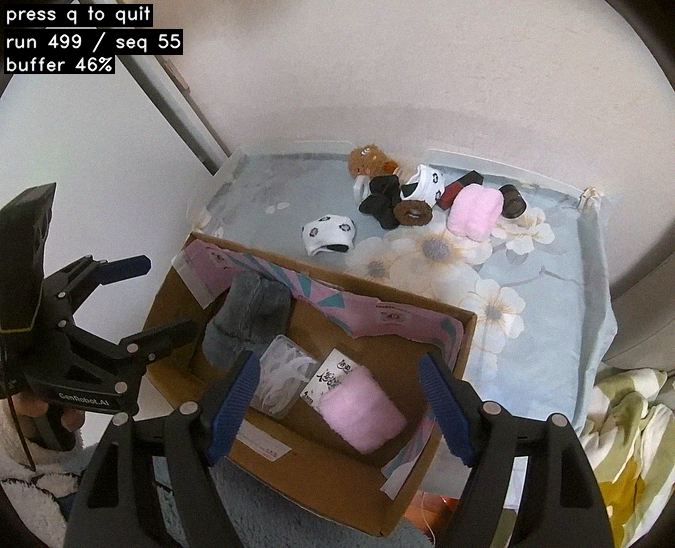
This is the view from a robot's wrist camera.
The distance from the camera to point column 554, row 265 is 23.3 centimetres.
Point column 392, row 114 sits 28.8 centimetres from the camera.
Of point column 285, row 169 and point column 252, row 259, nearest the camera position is point column 252, row 259.
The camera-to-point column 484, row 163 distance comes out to 28.5 centimetres.
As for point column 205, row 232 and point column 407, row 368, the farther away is point column 205, row 232.
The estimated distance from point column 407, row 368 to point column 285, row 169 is 38.6 centimetres.
